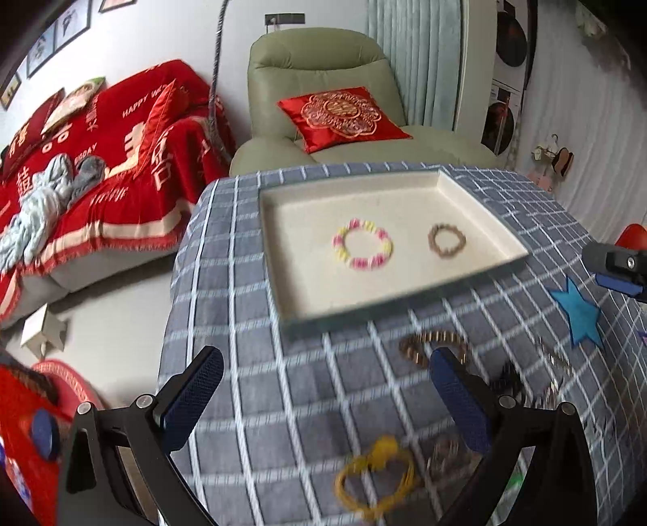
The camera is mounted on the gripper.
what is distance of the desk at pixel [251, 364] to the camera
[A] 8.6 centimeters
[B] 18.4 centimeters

[B]

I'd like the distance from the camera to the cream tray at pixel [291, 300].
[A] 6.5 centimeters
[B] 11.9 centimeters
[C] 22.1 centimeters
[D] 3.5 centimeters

[C]

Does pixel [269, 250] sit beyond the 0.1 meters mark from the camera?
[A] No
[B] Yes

[B]

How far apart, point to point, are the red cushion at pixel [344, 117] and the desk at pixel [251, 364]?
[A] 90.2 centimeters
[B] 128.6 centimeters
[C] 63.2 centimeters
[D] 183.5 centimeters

[A]

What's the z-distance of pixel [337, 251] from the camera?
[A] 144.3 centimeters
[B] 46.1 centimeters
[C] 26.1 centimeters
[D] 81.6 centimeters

[C]

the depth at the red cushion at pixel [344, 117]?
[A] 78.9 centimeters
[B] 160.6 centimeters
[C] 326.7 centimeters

[A]

